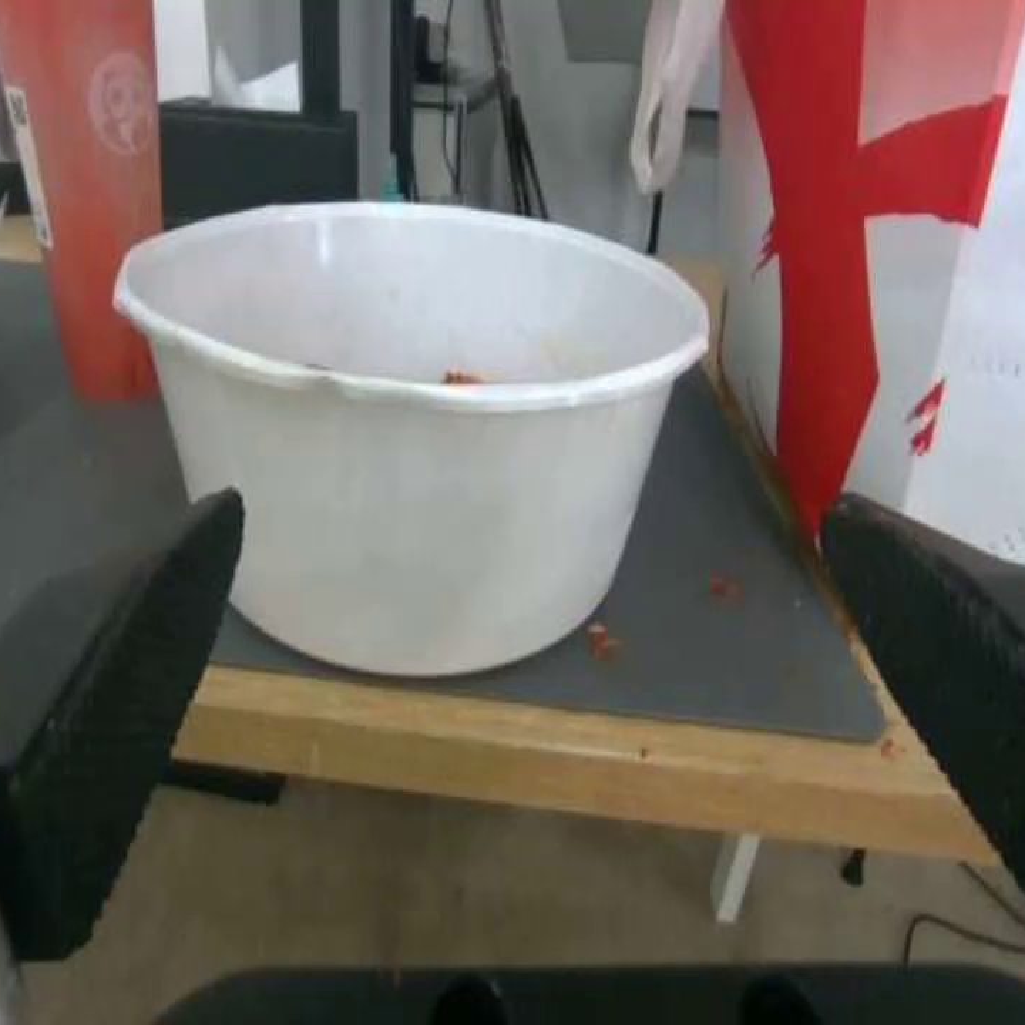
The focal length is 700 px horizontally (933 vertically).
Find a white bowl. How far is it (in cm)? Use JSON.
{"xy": [436, 531], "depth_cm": 21.2}
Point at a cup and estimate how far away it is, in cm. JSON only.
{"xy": [80, 73], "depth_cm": 34.3}
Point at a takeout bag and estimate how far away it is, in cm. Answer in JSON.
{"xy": [938, 161], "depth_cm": 24.3}
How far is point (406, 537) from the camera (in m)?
0.21
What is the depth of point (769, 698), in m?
0.26
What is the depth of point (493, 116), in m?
2.68
